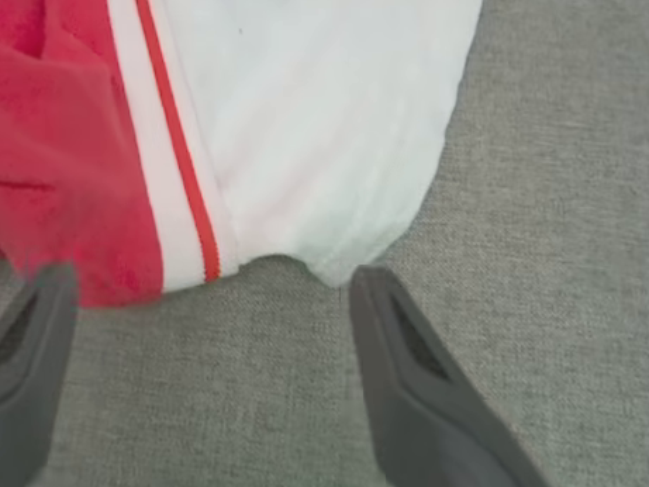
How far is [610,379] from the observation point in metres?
0.189

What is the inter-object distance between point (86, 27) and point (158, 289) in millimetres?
79

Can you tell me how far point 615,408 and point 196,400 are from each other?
10.1 cm

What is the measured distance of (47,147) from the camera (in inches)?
5.50

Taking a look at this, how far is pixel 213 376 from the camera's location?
0.587ft

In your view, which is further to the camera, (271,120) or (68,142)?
(271,120)

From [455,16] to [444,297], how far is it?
9.2 centimetres

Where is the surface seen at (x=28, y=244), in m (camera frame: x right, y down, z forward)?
(-0.061, 0.001, 0.139)

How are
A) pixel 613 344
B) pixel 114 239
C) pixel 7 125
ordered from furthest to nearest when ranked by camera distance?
pixel 613 344, pixel 114 239, pixel 7 125

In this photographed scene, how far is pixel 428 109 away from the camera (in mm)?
207

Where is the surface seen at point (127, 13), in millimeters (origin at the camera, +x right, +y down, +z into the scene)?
(-55, -65, 186)

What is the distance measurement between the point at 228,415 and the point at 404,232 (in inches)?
2.67

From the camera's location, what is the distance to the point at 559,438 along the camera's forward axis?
182 mm

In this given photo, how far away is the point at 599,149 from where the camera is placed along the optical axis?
0.707 feet

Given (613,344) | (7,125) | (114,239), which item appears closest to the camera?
(7,125)

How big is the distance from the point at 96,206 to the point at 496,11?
0.503 ft

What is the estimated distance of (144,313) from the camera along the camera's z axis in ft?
0.600

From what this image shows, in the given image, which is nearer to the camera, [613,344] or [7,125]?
[7,125]

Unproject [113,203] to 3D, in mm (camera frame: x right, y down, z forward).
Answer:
(-48, -9, 154)

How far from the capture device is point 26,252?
140mm

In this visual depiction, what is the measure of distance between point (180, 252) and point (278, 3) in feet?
0.315

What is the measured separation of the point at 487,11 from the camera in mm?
234
